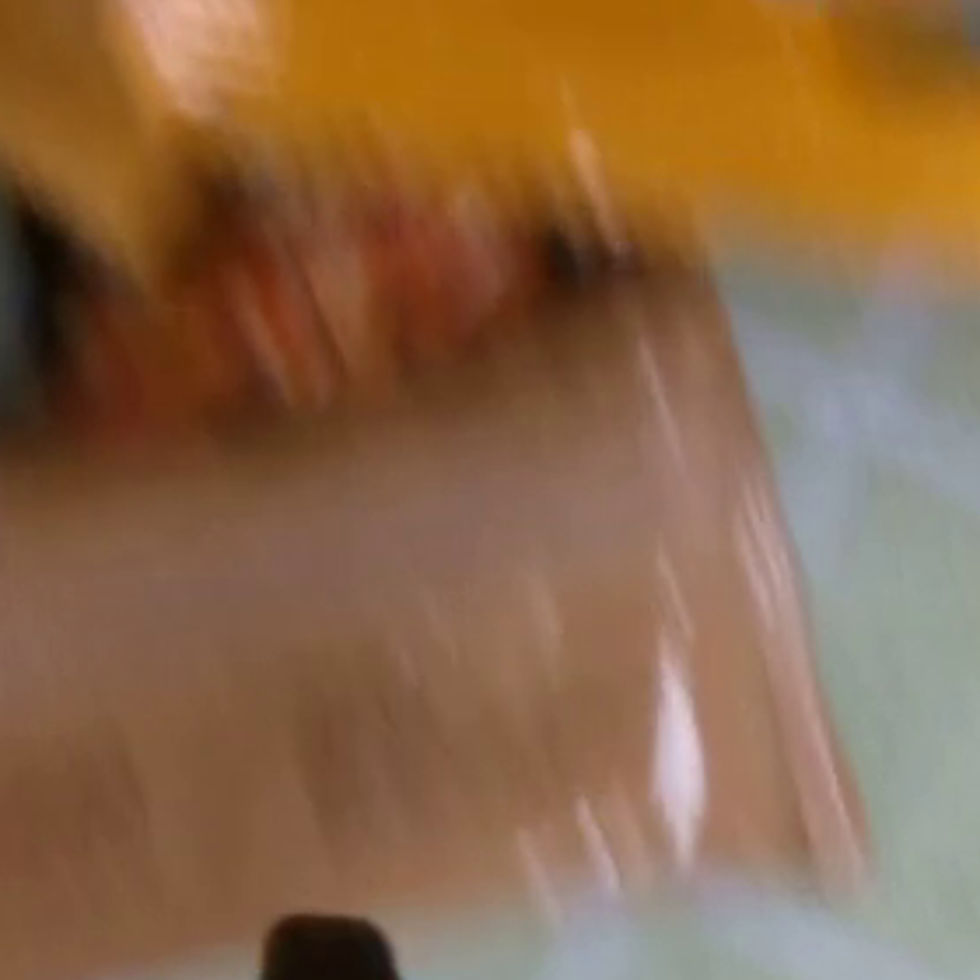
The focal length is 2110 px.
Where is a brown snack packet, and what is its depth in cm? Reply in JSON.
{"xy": [99, 712], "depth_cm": 19.2}
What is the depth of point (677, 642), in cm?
19.5
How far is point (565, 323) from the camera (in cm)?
19.0
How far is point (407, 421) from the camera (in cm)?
19.0
